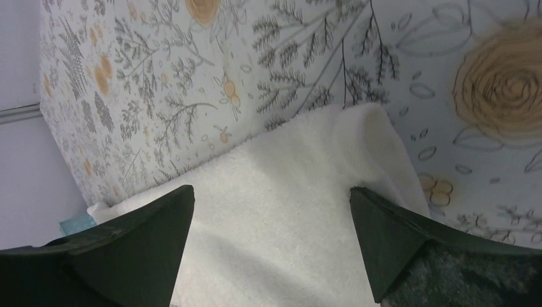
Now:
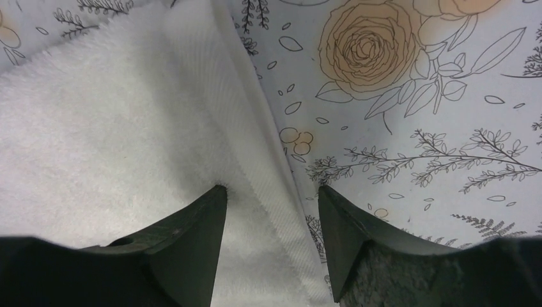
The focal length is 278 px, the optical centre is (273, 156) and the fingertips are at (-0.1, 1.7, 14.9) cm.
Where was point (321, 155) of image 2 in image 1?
[466, 210]
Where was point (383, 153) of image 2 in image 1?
out of view
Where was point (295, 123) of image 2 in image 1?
[430, 170]
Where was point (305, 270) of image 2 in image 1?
out of view
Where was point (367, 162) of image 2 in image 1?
[537, 231]
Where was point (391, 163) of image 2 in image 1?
out of view
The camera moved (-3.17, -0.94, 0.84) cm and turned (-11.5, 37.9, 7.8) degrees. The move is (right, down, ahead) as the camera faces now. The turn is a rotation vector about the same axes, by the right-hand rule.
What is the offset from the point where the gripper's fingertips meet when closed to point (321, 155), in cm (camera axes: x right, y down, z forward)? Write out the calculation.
Match in image 1: (466, 210)
Lens distortion: small
With the camera's turn undone = (466, 210) rotated by (11.5, -37.9, -7.8) degrees = (258, 137)
Parallax in x = 258 - 321 = -63 px
Pixels from centre = 258 - 273 = -15 px
Depth = (focal length * move right - pixels from centre * move ahead) / parallax = (278 * (-3.17) - (-15) * 0.84) / (-63) = (-881.26 - (-12.6)) / (-63) = -868.66 / (-63) = 13.8 cm
Right of the camera = (x - centre x) * depth / focal length = (321 - 273) * 13.8 / 278 = 2.4 cm
Down from the camera = (y - centre y) * depth / focal length = (155 - 156) * 13.8 / 278 = 0.0 cm
From the fingertips = (right, down, depth) - fingertips = (2.4, 0.0, 13.8) - (-0.1, 1.7, 14.9) = (2.5, -1.7, -1.1) cm
Is that point where the fingertips would close? no
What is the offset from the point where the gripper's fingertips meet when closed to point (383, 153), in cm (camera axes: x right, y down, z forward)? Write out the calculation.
Match in image 1: out of view, so can't triangulate
Depth by eye ≈ 13.6 cm
Right of the camera = (x - centre x) * depth / focal length = (383 - 273) * 13.6 / 278 = 5.4 cm
Down from the camera = (y - centre y) * depth / focal length = (153 - 156) * 13.6 / 278 = -0.1 cm
From the fingertips = (right, down, depth) - fingertips = (5.4, -0.1, 13.6) - (-0.1, 1.7, 14.9) = (5.5, -1.8, -1.3) cm
Is that point where the fingertips would close? no
